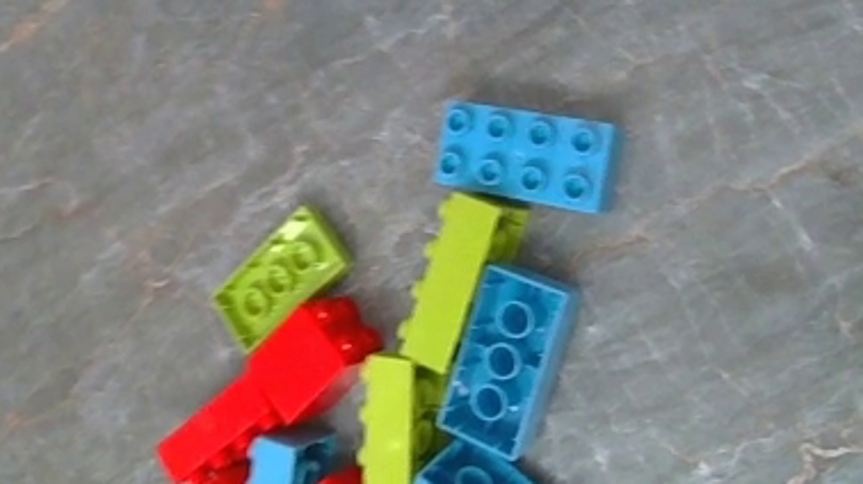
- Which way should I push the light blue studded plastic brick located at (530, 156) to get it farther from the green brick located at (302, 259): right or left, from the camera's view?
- Right.
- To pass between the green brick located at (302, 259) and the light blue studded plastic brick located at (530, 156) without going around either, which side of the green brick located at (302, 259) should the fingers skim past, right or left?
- Right.
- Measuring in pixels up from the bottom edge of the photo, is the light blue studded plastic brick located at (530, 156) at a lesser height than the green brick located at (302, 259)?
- No.
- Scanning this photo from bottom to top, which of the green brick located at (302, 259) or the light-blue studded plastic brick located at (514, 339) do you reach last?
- The green brick.
